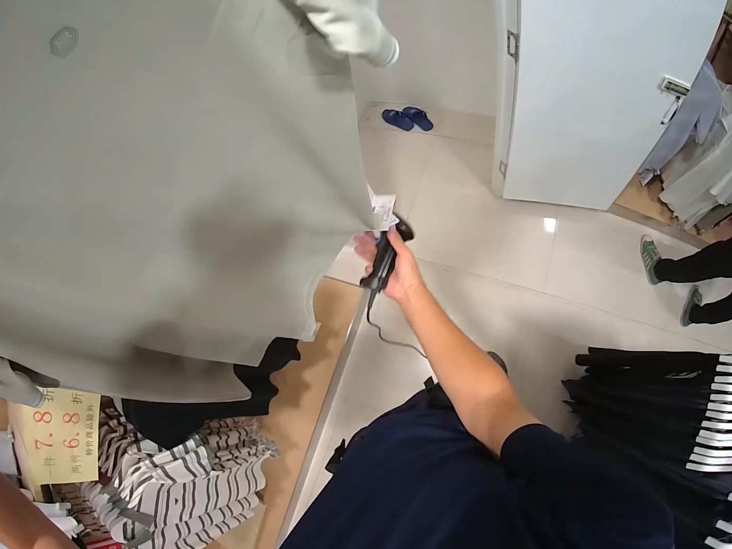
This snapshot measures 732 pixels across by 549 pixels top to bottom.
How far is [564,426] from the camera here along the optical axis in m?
1.087

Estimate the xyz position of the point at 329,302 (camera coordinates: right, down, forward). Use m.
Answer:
(-0.200, 0.155, 1.723)

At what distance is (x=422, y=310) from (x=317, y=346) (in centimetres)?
107.0

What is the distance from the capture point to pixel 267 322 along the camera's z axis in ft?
1.464

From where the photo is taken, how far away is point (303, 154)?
0.283 m

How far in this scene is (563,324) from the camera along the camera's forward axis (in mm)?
1304

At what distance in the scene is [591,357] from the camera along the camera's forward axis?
1.218 m

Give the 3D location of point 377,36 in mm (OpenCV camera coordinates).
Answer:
(6, -139, 146)

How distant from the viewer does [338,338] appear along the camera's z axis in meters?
1.560

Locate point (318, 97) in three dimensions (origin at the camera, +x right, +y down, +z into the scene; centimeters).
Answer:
(-3.7, -13.3, 21.0)

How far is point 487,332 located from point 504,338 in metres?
0.090

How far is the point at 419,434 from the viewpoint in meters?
0.391

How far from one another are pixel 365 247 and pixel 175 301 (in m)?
0.394

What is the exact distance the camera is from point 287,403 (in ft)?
4.989

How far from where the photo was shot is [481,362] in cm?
41.3

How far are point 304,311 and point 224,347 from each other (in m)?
0.139

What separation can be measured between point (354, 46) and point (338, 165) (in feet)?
0.561
